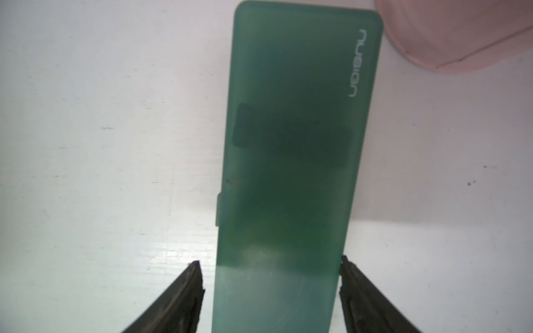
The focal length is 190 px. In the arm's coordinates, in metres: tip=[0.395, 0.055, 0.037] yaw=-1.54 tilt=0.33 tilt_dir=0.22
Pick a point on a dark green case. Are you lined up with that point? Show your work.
Dark green case: at (304, 51)
Spot straight below the gripper: (270, 239)
Error right in the picture ~ 0.016 m
Error up in the picture ~ 0.101 m
Picture right, in the arm's axes = (cos(yaw), sin(yaw)) = (cos(-1.54), sin(-1.54)) = (0.031, -1.000)
Picture up, in the arm's axes = (-sin(yaw), cos(yaw)) = (1.000, 0.031)
Move = error right * picture right + error up * picture up = 0.016 * (0.031, -1.000) + 0.101 * (1.000, 0.031) = (0.101, -0.013) m
New position = tip + move = (0.395, 0.055) + (0.101, -0.013) = (0.496, 0.042) m
Length of the move = sqrt(0.101**2 + (-0.013)**2) = 0.102 m
Lined up (within 0.02 m)? 0.102 >= 0.02, so no
